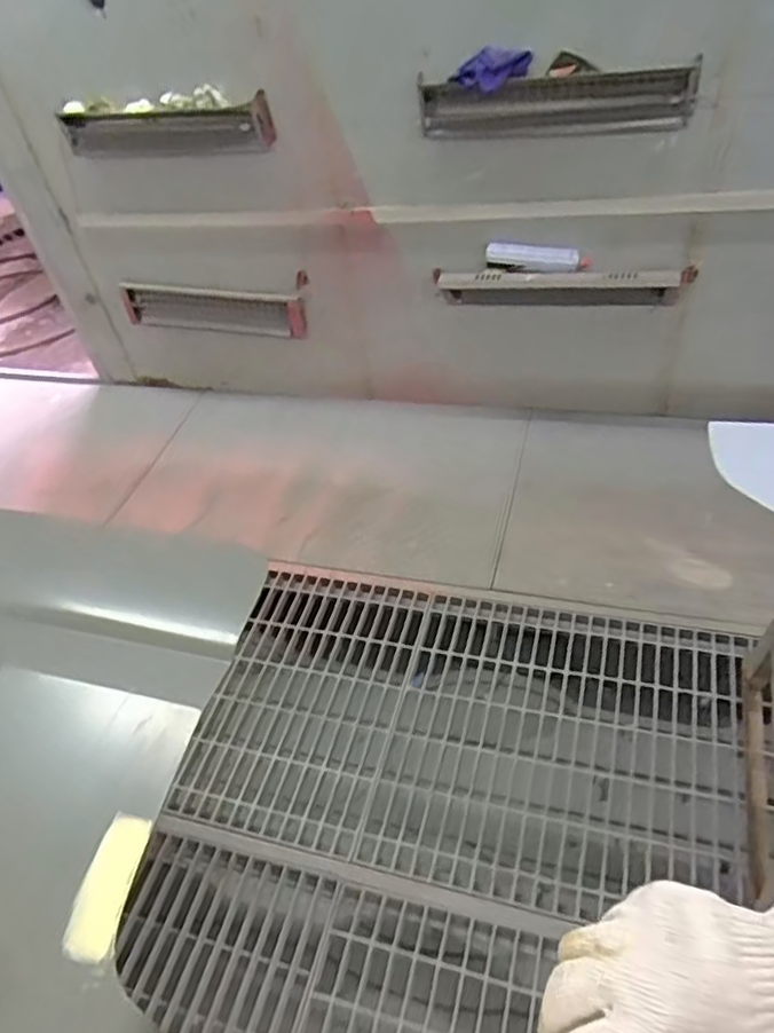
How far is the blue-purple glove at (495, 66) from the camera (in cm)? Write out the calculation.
Opposite edges: (457, 84), (529, 49)
Real size: about 18.7 cm
Size in the image = sqrt((529 - 457)^2 + (84 - 49)^2) = 80 px
Focal length: about 710 px
Depth = focal length * real size / size in the image = 710 * 18.7 / 80 = 166.0 cm
